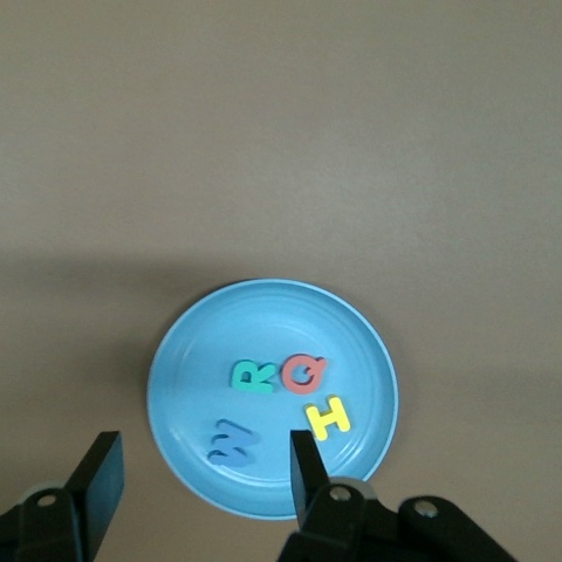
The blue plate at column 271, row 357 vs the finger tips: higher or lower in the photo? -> higher
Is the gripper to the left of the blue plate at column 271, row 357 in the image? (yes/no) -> yes
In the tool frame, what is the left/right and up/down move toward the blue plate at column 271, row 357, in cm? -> right: 4.2 centimeters; down: 2.6 centimeters
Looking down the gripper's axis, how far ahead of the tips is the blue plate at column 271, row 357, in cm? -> about 20.7 centimeters
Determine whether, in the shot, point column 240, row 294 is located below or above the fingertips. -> above
